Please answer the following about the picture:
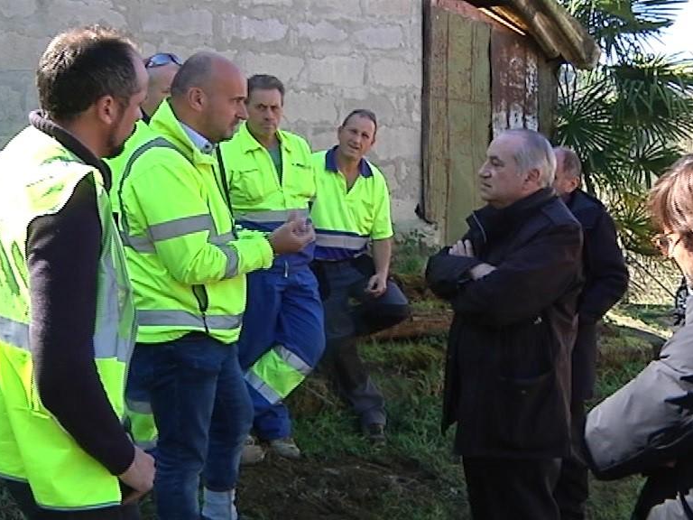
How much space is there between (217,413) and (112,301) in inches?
58.9

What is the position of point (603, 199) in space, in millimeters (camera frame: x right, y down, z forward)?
(2841, -664, 9920)

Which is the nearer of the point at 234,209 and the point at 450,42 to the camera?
the point at 234,209

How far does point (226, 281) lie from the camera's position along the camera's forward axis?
10.7ft

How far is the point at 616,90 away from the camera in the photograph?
9860 mm

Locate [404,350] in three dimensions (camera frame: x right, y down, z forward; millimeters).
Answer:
(398, 619, 6173)

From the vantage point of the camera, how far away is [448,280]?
3548 mm

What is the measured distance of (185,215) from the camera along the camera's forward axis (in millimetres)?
3082

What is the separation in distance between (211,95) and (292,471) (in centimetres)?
221

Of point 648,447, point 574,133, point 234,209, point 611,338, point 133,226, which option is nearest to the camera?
point 648,447

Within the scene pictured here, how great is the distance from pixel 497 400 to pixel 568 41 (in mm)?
6473

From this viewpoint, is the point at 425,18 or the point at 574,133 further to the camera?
the point at 574,133

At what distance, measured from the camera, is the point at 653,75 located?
9.84 metres

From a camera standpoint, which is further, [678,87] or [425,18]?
[678,87]

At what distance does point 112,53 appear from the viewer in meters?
2.11

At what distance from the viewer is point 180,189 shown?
3073mm

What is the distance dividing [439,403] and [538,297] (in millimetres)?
2699

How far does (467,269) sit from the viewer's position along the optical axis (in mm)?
3498

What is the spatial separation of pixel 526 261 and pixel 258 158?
1.61 m

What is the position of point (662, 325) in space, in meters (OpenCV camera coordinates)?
(3.95, 0.82, 11.16)

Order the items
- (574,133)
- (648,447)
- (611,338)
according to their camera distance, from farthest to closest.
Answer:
(574,133)
(611,338)
(648,447)

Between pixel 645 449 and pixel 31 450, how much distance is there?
139 centimetres

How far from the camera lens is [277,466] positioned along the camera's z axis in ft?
15.4
